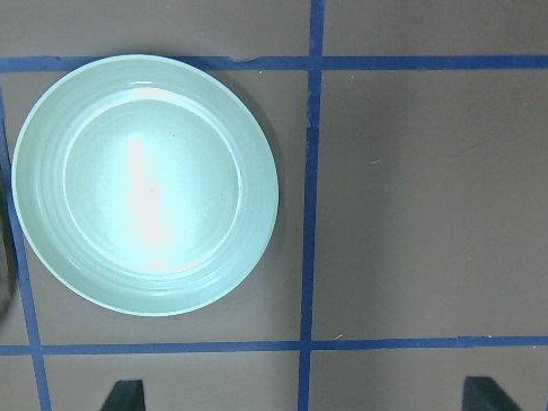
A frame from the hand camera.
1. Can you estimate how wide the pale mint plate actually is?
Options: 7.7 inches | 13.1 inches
7.7 inches
